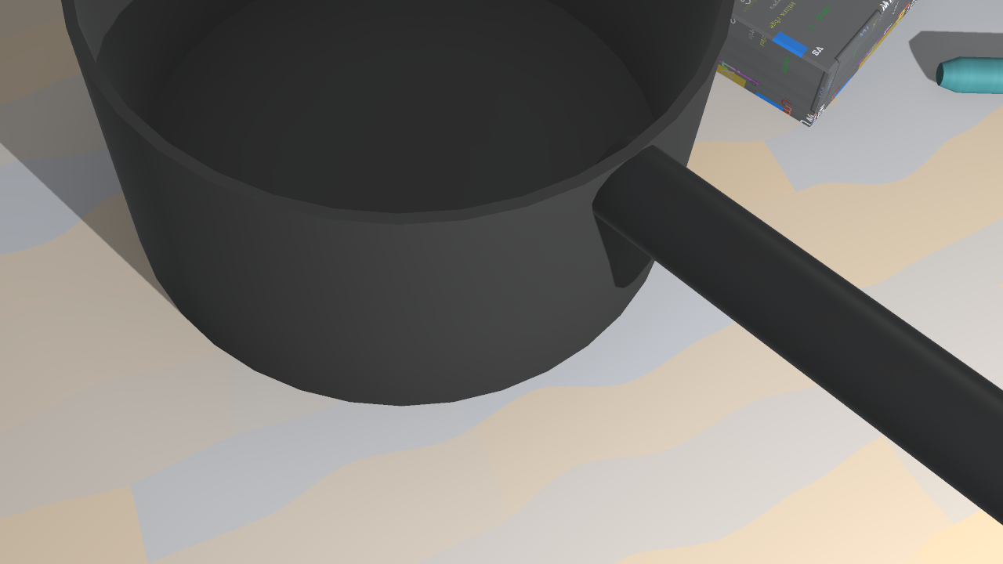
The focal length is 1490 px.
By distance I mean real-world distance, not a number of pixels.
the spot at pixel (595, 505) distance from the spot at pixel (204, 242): 0.126 m.
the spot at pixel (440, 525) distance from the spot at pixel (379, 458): 0.026 m.
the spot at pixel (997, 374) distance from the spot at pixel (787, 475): 0.072 m.
